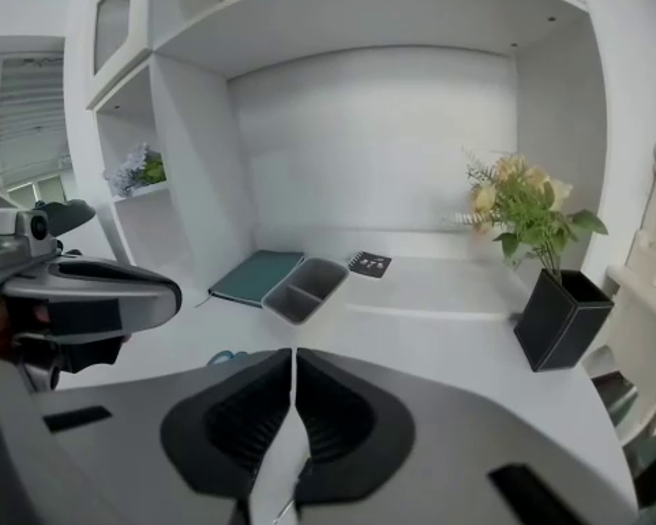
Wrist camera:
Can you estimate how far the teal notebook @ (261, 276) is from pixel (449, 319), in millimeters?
391
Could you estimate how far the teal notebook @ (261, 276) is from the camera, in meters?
0.460
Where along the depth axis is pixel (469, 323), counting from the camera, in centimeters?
32.2
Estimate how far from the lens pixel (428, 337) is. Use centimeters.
30.8
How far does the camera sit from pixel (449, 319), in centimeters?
33.6
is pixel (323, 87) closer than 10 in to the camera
No.
